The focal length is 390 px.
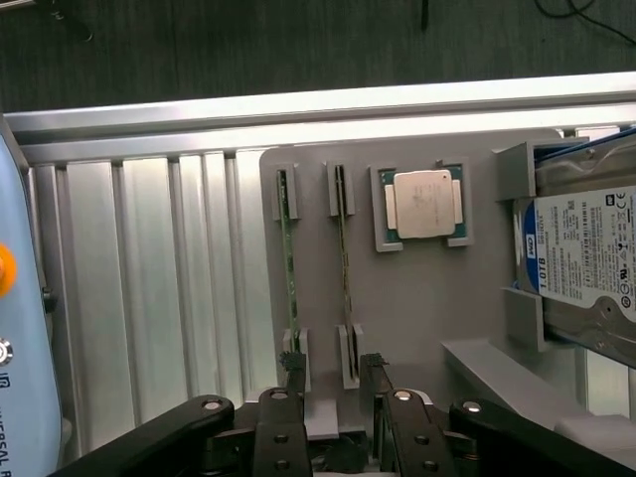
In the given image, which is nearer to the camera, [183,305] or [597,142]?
[597,142]

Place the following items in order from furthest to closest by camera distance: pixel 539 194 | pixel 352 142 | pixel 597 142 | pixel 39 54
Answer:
pixel 39 54
pixel 352 142
pixel 539 194
pixel 597 142

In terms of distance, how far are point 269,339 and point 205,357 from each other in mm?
48

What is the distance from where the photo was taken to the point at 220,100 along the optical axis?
27.1 centimetres

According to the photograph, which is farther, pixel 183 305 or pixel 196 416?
pixel 183 305

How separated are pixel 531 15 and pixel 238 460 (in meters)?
1.408

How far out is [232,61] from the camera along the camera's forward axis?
1100mm

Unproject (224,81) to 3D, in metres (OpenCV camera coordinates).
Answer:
(-0.263, -0.455, 1.101)

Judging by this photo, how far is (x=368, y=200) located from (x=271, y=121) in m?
0.088

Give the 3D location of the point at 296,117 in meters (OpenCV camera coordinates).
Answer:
(-0.014, -0.088, 0.276)

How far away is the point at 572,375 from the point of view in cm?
27.8

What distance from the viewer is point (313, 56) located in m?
1.106

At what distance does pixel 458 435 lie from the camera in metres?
0.096

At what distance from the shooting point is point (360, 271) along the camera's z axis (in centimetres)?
26.7

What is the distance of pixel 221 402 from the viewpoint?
10.1 centimetres

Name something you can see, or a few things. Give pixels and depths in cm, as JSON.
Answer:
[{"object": "chip", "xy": [343, 258], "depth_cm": 25.9}]

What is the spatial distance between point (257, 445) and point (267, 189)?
203 mm

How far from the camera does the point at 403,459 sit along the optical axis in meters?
0.077
